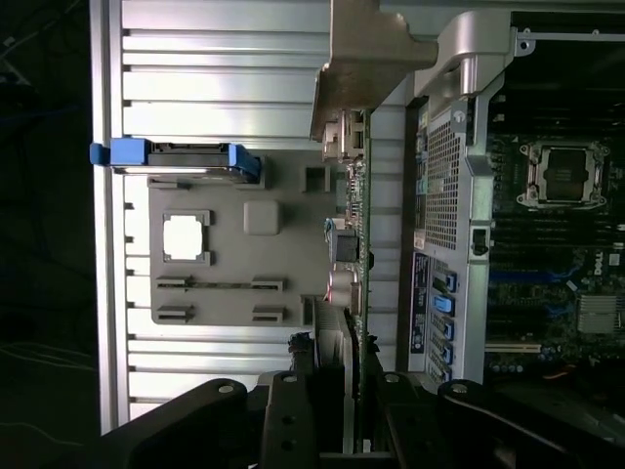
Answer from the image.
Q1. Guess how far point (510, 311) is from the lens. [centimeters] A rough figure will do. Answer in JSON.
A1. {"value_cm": 44}

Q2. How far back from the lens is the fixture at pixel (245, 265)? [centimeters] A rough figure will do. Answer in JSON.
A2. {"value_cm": 45}

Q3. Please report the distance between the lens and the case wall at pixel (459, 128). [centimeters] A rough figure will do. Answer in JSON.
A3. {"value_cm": 30}

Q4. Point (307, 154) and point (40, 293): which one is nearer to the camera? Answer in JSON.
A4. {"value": "point (307, 154)"}

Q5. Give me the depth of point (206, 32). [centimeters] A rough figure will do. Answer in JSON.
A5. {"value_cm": 44}

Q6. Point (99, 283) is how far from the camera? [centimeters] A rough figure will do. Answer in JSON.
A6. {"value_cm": 46}

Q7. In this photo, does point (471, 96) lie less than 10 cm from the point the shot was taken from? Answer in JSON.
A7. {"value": false}

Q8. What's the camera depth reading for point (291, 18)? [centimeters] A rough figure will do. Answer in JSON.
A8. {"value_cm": 44}

